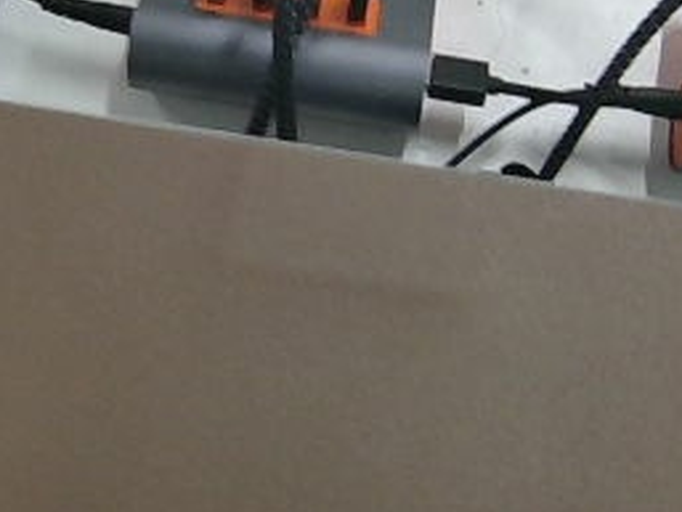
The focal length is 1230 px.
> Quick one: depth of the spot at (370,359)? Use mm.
276 mm
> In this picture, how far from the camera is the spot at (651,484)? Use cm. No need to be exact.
27 cm
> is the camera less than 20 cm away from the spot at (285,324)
no
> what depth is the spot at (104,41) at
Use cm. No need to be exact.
41 cm
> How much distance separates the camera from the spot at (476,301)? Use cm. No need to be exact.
28 cm
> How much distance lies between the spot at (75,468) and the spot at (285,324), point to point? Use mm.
55 mm
